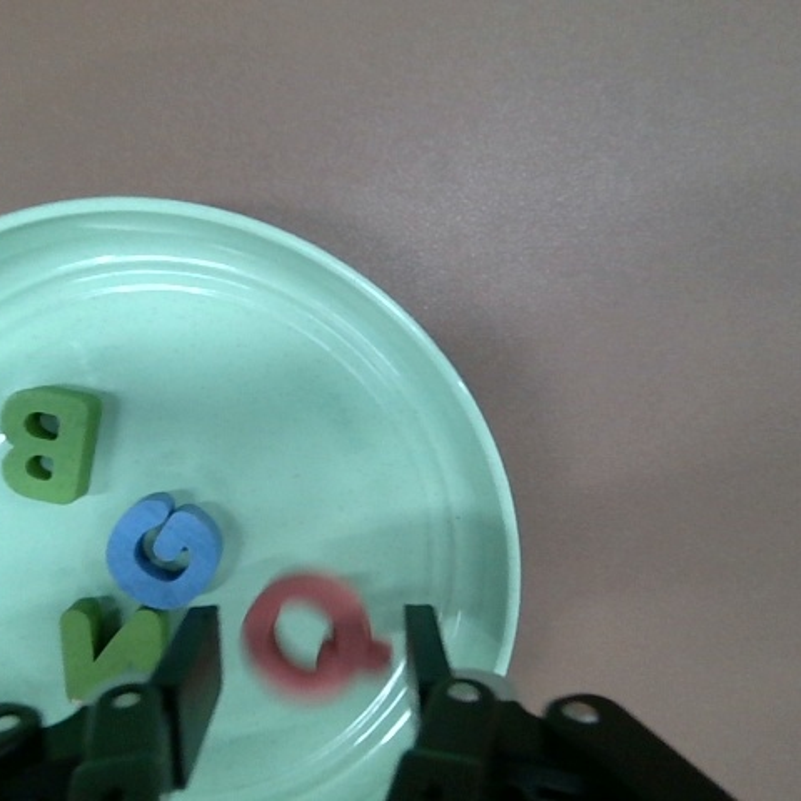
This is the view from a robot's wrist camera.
[INFO] claw tip to the pale green plate at x=272, y=391 distance (cm): 6.6
